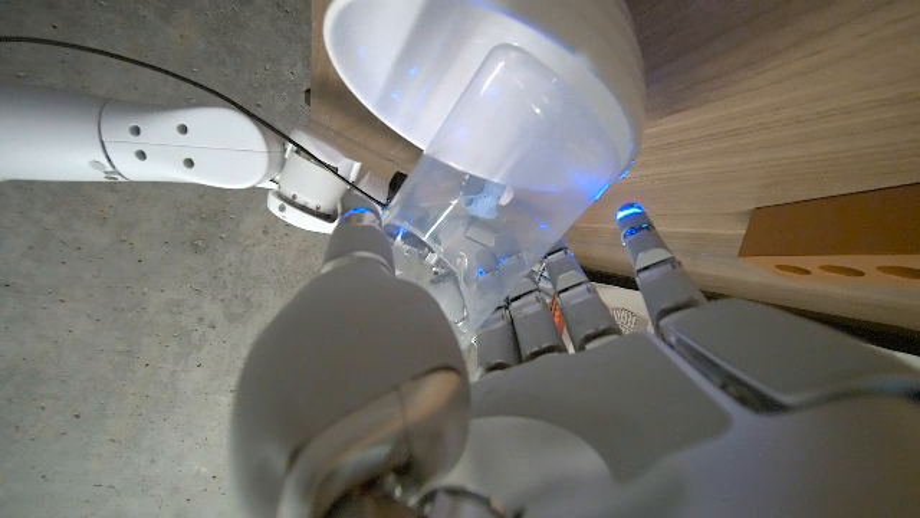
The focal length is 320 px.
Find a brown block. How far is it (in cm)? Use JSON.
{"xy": [841, 238], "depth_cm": 19.4}
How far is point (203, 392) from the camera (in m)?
0.680
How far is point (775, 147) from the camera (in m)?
0.185
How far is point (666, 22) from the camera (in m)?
0.139
